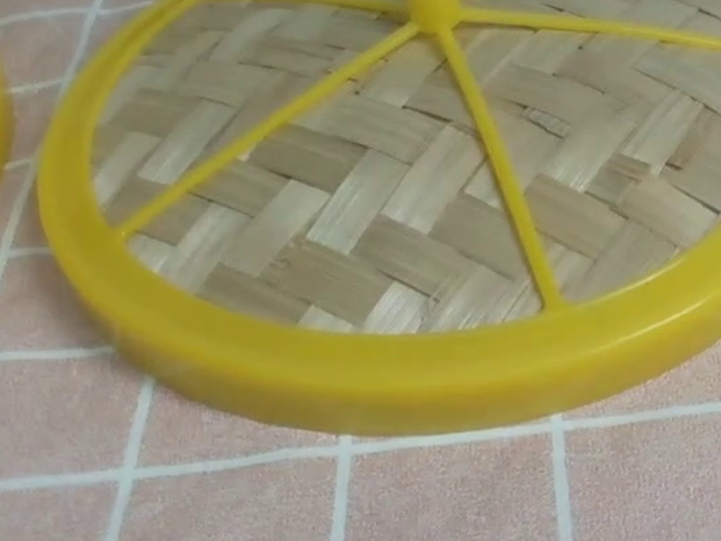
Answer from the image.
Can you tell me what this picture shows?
A round woven object with a yellow rim and yellow spokes rests on a pink cloth with white grid lines, with a bit of something else yellow at the left edge.
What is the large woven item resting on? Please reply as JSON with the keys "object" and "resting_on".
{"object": "round woven item with yellow rim", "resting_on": "pink cloth with white grid lines"}
Estimate how far from the lens the point at (420, 229) is. Answer in centimeters.
29.4 cm.
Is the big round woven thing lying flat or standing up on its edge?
lying flat
Looking at this photo, what's the depth of the point at (509, 260)? Answer in centimeters.
28.4 cm.
